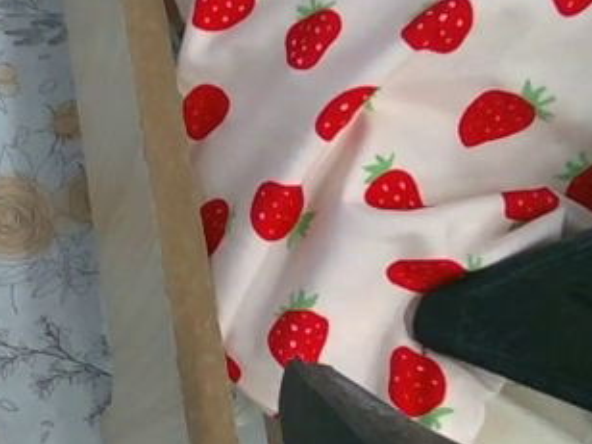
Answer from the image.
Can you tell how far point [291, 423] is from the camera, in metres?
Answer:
0.143 metres
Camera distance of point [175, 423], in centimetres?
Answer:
20.5 centimetres
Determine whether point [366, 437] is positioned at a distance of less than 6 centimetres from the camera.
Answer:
no
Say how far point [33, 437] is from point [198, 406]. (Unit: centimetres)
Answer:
15.3 centimetres
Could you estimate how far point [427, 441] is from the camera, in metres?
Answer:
0.106 metres
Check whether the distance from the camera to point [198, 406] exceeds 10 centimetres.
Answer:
yes
